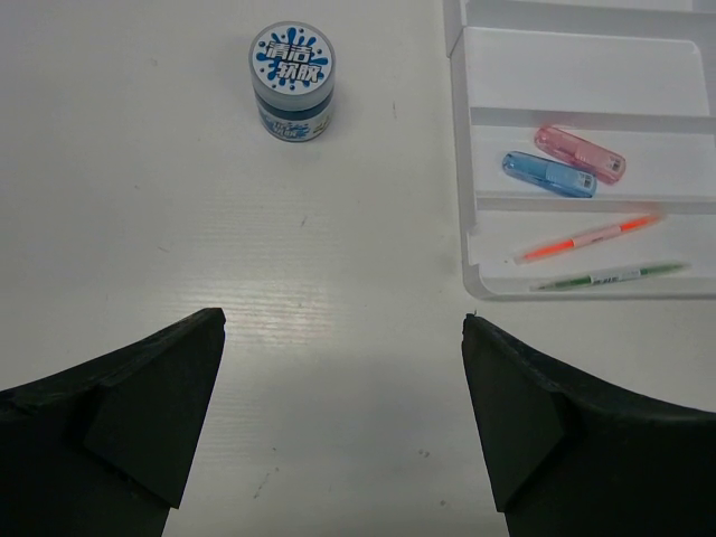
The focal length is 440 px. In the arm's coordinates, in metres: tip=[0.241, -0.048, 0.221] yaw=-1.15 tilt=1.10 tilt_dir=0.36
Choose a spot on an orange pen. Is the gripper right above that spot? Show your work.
Orange pen: at (590, 237)
Where the gripper would land: (319, 348)
Gap right in the picture ≈ 0.234 m
Gap up in the picture ≈ 0.098 m
Picture right, in the arm's axes = (cos(yaw), sin(yaw)) = (cos(-1.15), sin(-1.15)) = (0.408, -0.913)
Picture up, in the arm's axes = (-sin(yaw), cos(yaw)) = (0.913, 0.408)
Move = gap right × picture right + gap up × picture up = 0.234 × (0.408, -0.913) + 0.098 × (0.913, 0.408) = (0.185, -0.174) m
Goal = tip + move = (0.241, -0.048) + (0.185, -0.174) = (0.426, -0.222) m
Distance to move = √(0.185² + (-0.174)²) = 0.254 m
Lined up (within 0.02 m)? 0.254 ≥ 0.02, so no
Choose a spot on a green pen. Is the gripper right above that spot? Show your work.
Green pen: at (624, 273)
Where the gripper would land: (319, 348)
Gap right in the picture ≈ 0.268 m
Gap up in the picture ≈ 0.068 m
Picture right, in the arm's axes = (cos(yaw), sin(yaw)) = (cos(-1.15), sin(-1.15)) = (0.408, -0.913)
Picture up, in the arm's axes = (-sin(yaw), cos(yaw)) = (0.913, 0.408)
Move = gap right × picture right + gap up × picture up = 0.268 × (0.408, -0.913) + 0.068 × (0.913, 0.408) = (0.171, -0.217) m
Goal = tip + move = (0.241, -0.048) + (0.171, -0.217) = (0.412, -0.265) m
Distance to move = √(0.171² + (-0.217)²) = 0.276 m
Lined up (within 0.02 m)? 0.276 ≥ 0.02, so no
